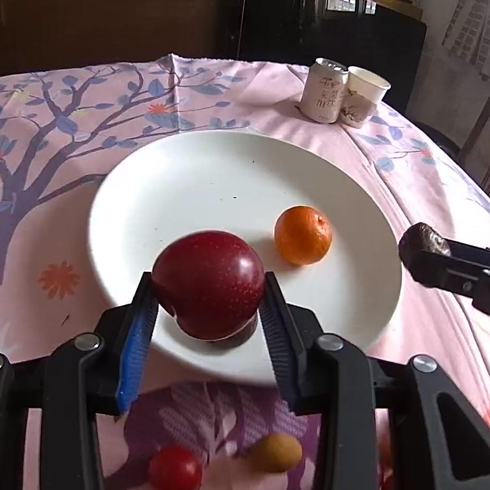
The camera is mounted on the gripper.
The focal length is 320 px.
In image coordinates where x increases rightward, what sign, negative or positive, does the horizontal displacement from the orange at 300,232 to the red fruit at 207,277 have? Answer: Negative
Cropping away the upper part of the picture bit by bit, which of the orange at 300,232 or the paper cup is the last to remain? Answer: The orange
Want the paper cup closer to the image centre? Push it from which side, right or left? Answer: Right
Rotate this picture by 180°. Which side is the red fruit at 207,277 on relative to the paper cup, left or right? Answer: Right
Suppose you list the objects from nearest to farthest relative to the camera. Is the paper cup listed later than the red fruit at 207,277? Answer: Yes
